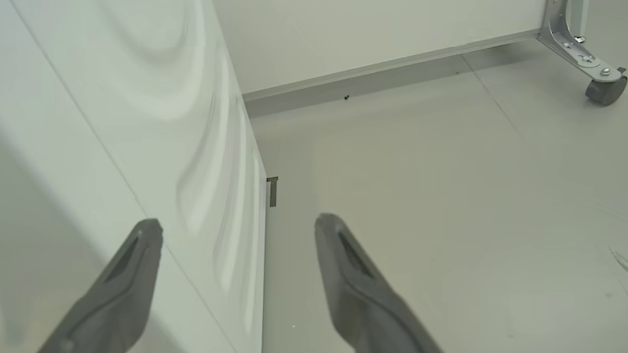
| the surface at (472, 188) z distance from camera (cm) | 68 |
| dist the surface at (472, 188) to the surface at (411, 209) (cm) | 10 |
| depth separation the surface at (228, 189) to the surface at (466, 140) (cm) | 30 |
